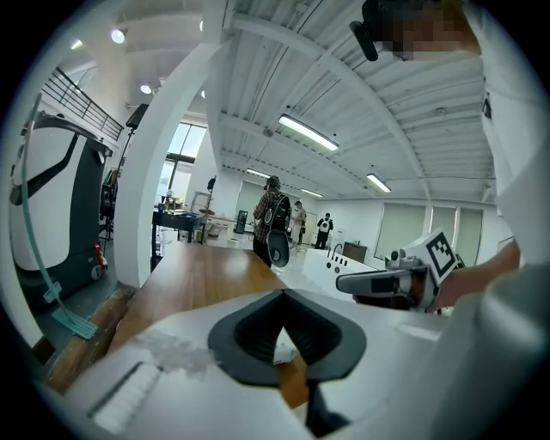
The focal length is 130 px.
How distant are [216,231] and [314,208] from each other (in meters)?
3.890

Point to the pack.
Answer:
[282, 351]

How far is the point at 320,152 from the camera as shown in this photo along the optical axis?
9.401 ft

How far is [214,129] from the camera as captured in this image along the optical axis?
2319mm

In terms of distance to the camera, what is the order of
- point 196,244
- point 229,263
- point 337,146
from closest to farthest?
point 229,263, point 196,244, point 337,146

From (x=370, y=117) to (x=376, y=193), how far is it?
3.234 meters

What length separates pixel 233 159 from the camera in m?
4.014

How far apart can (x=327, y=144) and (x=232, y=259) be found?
2352 millimetres

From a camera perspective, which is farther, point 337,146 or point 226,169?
point 226,169

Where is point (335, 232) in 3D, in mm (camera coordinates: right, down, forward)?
(2367, 406, 5093)

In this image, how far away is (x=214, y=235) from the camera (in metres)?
3.968

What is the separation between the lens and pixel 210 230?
13.355 ft

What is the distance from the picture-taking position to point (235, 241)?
2.636 m

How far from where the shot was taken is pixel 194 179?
4.993 metres

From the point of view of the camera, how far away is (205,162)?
5.038 m

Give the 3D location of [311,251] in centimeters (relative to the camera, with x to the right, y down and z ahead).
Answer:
(68.9, 59.7, 260.9)

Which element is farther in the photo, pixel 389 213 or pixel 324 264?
pixel 389 213

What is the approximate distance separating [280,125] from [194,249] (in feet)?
8.662
